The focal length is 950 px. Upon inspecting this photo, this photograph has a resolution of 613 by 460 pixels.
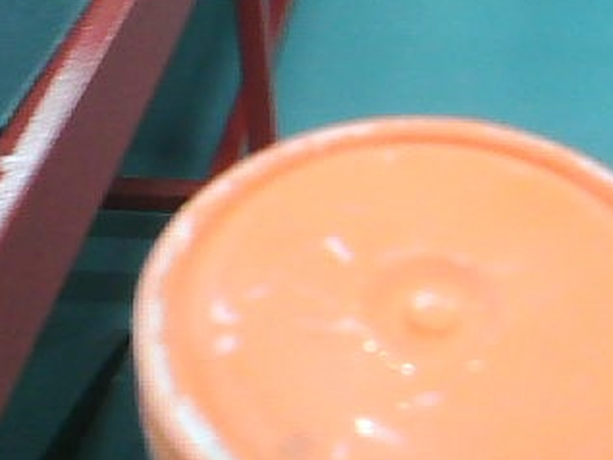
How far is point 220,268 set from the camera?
0.088 meters

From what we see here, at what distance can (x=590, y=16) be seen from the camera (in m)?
2.010

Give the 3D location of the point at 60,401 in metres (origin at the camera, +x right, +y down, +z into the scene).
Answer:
(-0.023, 0.016, 0.097)

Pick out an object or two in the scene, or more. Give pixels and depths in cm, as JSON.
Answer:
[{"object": "orange can", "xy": [434, 343], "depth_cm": 8.2}]

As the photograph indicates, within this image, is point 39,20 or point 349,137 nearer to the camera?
point 349,137

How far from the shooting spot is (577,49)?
192.9 centimetres

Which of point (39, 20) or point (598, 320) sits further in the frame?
point (39, 20)

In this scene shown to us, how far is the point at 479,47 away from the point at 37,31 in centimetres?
135.9

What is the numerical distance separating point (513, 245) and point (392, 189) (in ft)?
0.042

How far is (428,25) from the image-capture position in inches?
79.16

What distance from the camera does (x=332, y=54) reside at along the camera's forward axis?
1.951 meters

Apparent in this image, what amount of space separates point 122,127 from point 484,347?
579mm

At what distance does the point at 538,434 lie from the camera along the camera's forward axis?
0.076 metres

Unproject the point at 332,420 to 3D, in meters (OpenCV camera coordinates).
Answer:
(0.002, 0.015, 0.077)

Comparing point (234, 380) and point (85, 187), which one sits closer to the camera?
point (234, 380)

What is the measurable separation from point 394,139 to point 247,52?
1.238 m

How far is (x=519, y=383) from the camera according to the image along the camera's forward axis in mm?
79

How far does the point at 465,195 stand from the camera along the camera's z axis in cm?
9.2
